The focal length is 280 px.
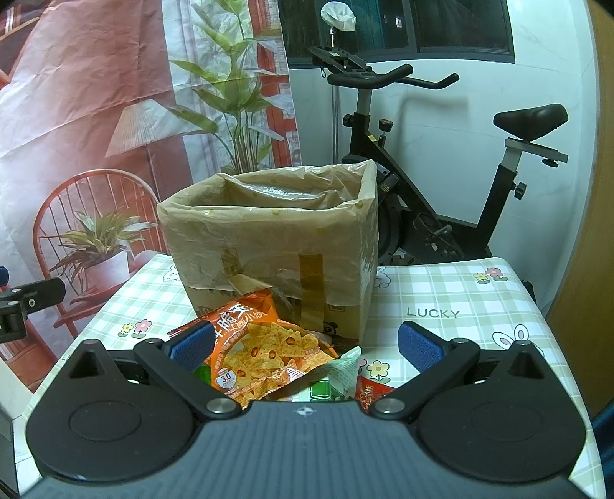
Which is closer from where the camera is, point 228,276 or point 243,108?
point 228,276

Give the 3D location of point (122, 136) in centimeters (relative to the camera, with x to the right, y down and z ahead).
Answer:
(-46.5, -30.1, 58.4)

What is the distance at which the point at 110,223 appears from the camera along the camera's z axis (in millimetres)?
645

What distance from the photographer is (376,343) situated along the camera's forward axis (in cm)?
40.7

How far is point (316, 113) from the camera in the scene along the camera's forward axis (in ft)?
4.431

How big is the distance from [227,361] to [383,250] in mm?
1026

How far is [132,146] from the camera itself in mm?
613

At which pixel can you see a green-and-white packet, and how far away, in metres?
(334,378), 0.279 metres

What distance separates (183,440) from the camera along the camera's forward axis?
43 mm

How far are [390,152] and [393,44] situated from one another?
1.939ft

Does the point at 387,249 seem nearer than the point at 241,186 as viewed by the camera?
No

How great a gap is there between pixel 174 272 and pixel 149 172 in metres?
0.281

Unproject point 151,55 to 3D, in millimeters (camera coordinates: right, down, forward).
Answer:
(-401, -520, 540)

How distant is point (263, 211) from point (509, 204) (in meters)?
1.062

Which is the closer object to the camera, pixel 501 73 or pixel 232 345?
pixel 232 345

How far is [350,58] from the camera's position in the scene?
0.947 metres

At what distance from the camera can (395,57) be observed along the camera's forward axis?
1068mm

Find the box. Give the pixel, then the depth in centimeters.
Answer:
[269, 246], 33.6 centimeters

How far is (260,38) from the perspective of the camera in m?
0.700
